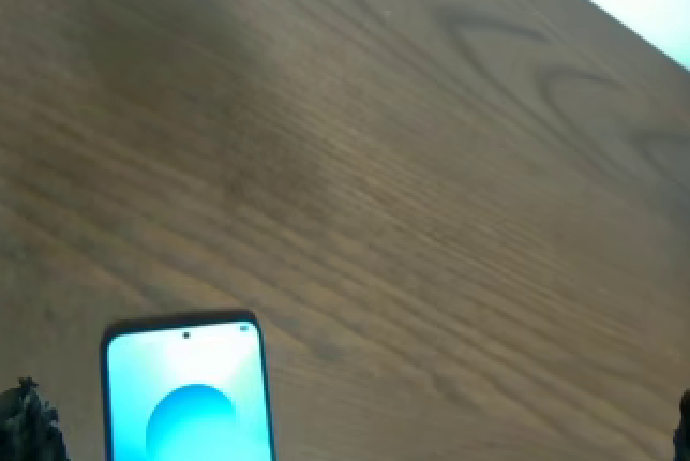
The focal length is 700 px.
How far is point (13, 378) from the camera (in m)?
0.29
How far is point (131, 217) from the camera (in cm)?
33.4
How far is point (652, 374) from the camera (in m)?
0.50
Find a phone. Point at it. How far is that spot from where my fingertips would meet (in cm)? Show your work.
Where the fingertips would meet: pixel (367, 438), depth ≈ 9.5 cm
Phone: pixel (185, 376), depth ≈ 32.0 cm
Ahead = object depth - fingertip depth = 32.0 - 9.5 = 22.5 cm
Right of the fingertips ≈ -8.6 cm
Down from the fingertips ≈ 5.1 cm
Total distance = sqrt(ahead^2 + right^2 + down^2) = sqrt(22.5^2 + (-8.6)^2 + 5.1^2) = 24.6 cm
